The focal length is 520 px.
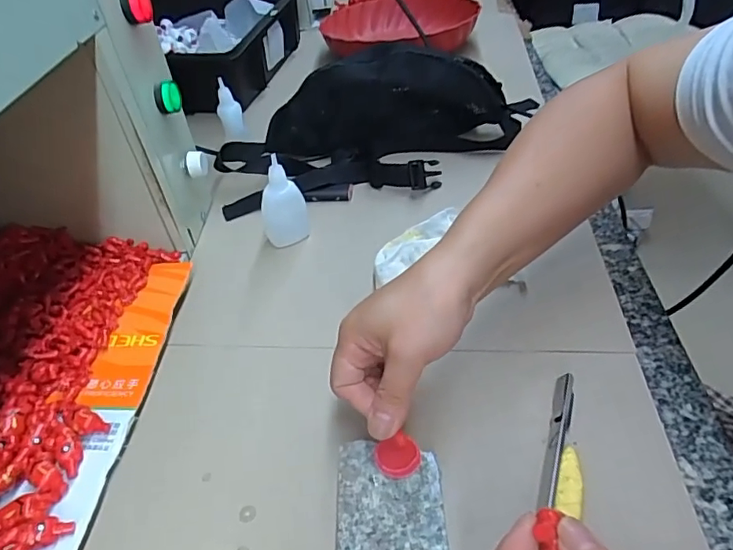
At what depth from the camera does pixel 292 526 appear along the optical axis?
316mm

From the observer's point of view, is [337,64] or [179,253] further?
[337,64]

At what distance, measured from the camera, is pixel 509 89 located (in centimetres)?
89.9

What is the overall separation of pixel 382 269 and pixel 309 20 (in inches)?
32.04

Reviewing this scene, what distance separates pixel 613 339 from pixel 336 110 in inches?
14.50

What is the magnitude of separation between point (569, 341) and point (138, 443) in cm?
32.1

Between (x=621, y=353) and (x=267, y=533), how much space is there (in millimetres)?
276

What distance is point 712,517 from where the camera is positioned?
30.7 centimetres

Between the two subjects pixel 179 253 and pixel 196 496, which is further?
pixel 179 253

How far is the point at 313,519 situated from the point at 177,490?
92 millimetres

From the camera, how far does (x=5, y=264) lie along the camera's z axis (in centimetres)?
45.5

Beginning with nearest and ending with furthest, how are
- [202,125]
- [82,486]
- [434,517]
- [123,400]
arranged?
[434,517] → [82,486] → [123,400] → [202,125]

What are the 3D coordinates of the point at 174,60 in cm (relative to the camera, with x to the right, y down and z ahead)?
(-24.7, -27.7, 66.1)

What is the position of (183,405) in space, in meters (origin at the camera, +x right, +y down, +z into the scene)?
(-0.136, 0.096, 0.380)

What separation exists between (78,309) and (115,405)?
4.32 inches

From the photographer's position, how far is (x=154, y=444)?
356mm

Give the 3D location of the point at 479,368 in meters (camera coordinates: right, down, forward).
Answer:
(0.083, 0.069, 0.394)

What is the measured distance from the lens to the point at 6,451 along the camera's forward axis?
0.333m

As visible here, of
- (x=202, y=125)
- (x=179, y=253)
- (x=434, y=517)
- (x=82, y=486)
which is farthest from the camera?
(x=202, y=125)

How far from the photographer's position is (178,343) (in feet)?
1.393

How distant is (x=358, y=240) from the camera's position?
531mm

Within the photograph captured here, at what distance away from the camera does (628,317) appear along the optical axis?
0.419 m

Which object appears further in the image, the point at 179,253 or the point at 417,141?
the point at 417,141
